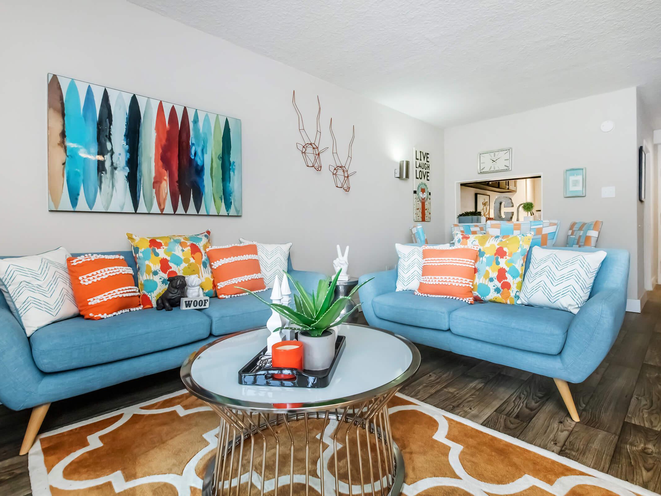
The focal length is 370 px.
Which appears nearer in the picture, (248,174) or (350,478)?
(350,478)

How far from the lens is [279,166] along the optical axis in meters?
3.50

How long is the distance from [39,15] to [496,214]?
4943 mm

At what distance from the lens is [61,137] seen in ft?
7.35

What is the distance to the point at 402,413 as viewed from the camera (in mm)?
1840

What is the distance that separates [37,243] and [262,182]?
5.69ft

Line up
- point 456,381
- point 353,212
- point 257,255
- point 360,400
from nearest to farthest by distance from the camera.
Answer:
point 360,400 → point 456,381 → point 257,255 → point 353,212

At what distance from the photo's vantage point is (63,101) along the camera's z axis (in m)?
2.24

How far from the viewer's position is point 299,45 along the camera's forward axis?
313cm

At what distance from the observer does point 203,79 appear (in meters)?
2.95

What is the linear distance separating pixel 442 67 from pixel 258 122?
6.13ft

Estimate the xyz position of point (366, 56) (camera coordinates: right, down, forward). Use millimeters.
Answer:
(322, -1743, 3342)

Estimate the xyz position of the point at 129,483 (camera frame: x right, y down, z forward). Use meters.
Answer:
(-0.74, 0.87, 1.34)

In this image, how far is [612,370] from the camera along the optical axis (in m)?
2.45

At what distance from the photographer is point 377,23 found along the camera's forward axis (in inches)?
110

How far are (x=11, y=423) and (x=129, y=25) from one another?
2543 millimetres

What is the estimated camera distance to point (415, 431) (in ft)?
5.48

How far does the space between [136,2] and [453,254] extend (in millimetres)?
2827

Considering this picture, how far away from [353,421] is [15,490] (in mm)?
1258

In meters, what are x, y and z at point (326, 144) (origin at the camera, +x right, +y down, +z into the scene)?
(-0.05, -1.11, 3.90)

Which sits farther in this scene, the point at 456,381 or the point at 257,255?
the point at 257,255

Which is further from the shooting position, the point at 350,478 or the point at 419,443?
the point at 419,443

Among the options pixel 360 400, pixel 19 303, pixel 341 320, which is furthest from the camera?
pixel 19 303
